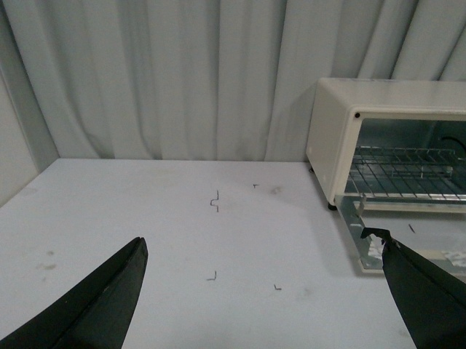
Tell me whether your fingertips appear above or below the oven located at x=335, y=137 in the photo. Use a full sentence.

In the photo, the fingertips are below the oven located at x=335, y=137.

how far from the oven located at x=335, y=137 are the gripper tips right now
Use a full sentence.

The oven located at x=335, y=137 lies roughly 41.9 centimetres from the fingertips.

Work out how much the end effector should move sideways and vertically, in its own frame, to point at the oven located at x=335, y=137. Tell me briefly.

The gripper should go 16.1 centimetres right and 11.1 centimetres down.

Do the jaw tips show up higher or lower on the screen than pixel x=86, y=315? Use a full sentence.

In the shot, the jaw tips appear higher than pixel x=86, y=315.

